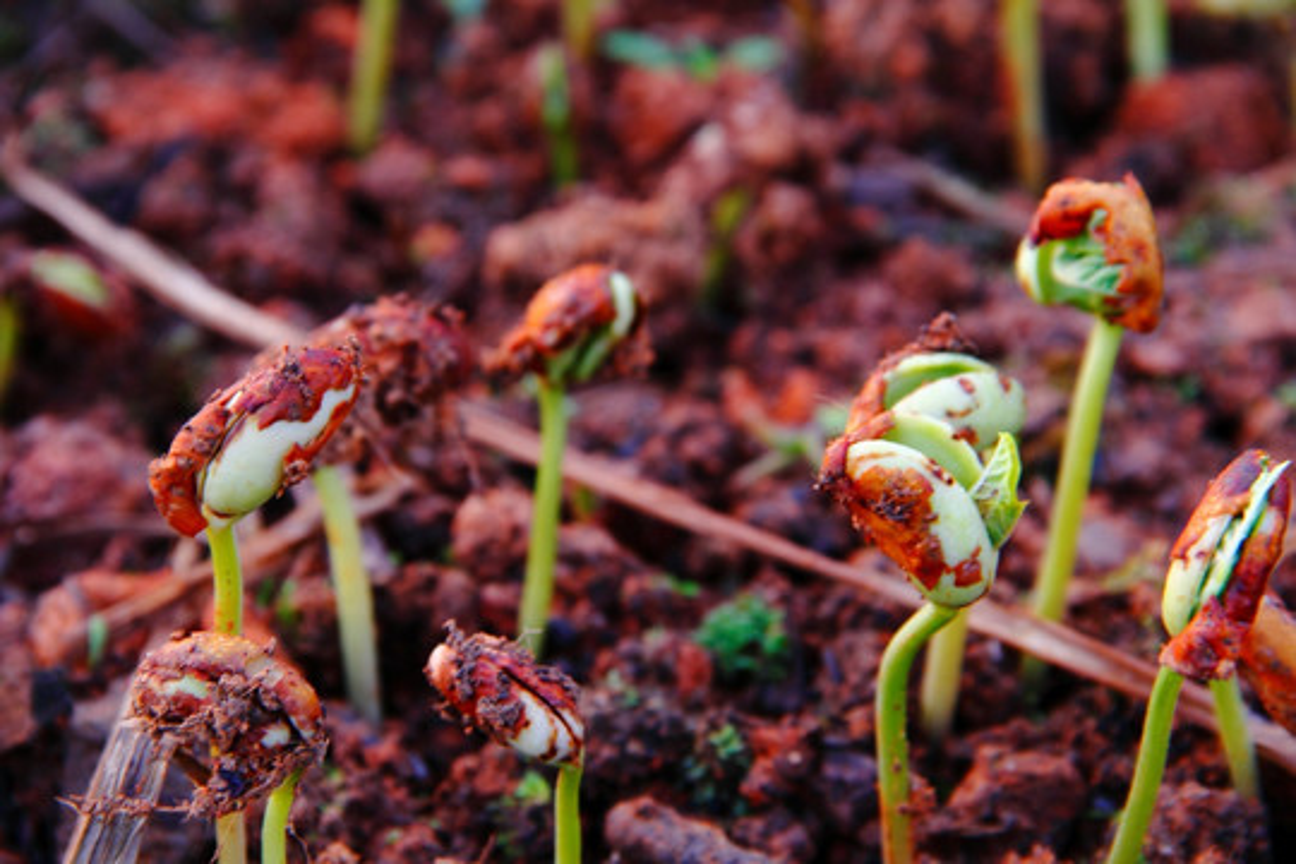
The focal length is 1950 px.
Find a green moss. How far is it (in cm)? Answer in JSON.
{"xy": [745, 639], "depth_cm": 21.0}
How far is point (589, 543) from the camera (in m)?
0.225
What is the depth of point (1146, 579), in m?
0.214
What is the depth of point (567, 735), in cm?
16.6
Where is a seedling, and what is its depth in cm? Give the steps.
Position in the image: (1119, 296)
Edge pixels: (1038, 675), (1105, 186)
Apparent span = sqrt((1105 - 1038)^2 + (675 - 186)^2) = 494 px
Physical span: about 4.6 cm
Distance from the camera = focal length * physical span / apparent span = 1950 * 4.6 / 494 = 18.2 cm
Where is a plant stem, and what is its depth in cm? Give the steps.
Position in the image: (1074, 481)
Edge pixels: (1030, 682), (1107, 322)
Apparent span = sqrt((1107 - 1030)^2 + (682 - 322)^2) = 368 px
Physical span: about 3.7 cm
Distance from the camera = focal length * physical span / apparent span = 1950 * 3.7 / 368 = 19.6 cm
